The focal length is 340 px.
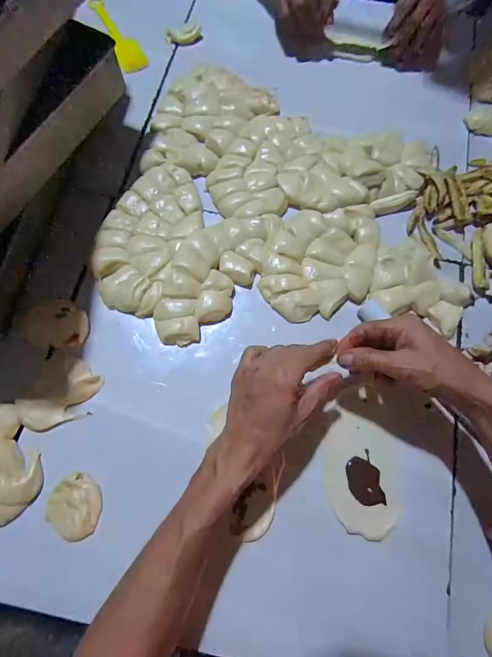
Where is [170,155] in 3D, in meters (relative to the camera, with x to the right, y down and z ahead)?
(-0.110, -0.254, 0.498)

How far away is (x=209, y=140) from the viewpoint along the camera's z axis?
1.687ft

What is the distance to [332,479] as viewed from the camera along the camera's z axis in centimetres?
39.3

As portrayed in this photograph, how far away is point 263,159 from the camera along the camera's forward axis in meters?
0.496

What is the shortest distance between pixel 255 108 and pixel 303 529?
1.959 ft

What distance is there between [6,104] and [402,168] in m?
0.493

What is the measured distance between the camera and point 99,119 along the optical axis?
45.4 cm

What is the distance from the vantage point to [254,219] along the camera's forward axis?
464 millimetres

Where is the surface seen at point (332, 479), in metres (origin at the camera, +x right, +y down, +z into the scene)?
(0.100, 0.174, 0.393)

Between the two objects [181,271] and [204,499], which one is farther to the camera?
[181,271]

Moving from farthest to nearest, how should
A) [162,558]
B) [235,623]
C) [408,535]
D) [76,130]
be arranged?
[76,130], [408,535], [235,623], [162,558]

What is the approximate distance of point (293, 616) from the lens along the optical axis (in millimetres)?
366

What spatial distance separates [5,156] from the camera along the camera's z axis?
0.348 m

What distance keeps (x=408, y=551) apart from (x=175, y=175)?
55.8cm

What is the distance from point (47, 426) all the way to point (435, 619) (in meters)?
0.469

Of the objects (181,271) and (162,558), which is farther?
(181,271)

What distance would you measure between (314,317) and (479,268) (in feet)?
0.773

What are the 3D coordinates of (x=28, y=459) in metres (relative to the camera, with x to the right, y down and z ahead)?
(-0.241, 0.144, 0.375)

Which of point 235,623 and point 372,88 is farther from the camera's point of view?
point 372,88

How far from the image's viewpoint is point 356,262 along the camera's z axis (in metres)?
0.454

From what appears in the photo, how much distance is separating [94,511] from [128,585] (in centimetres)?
12.1

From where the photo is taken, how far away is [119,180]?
0.507 m

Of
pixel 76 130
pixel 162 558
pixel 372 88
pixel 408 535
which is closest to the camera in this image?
pixel 162 558
